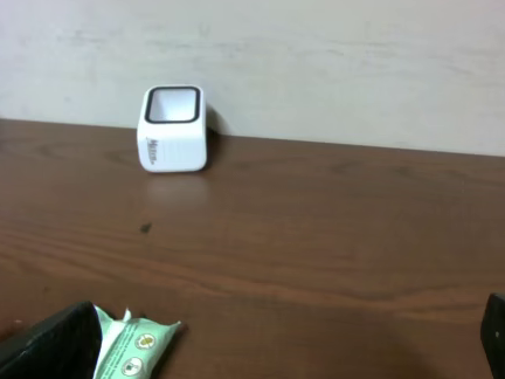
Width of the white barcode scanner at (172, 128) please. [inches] about 3.4in
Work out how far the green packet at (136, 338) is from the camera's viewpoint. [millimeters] about 255mm
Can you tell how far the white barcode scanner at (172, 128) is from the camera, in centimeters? about 48.7cm
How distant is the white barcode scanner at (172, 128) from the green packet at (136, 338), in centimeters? about 29.8cm
